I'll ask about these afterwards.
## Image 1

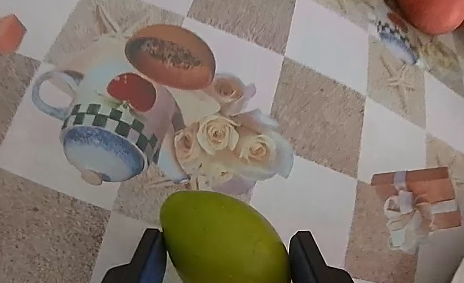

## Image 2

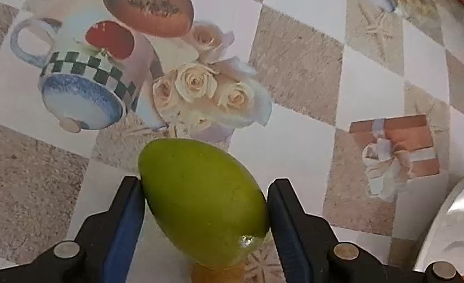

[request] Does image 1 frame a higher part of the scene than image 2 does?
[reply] yes
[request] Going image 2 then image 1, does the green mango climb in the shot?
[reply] no
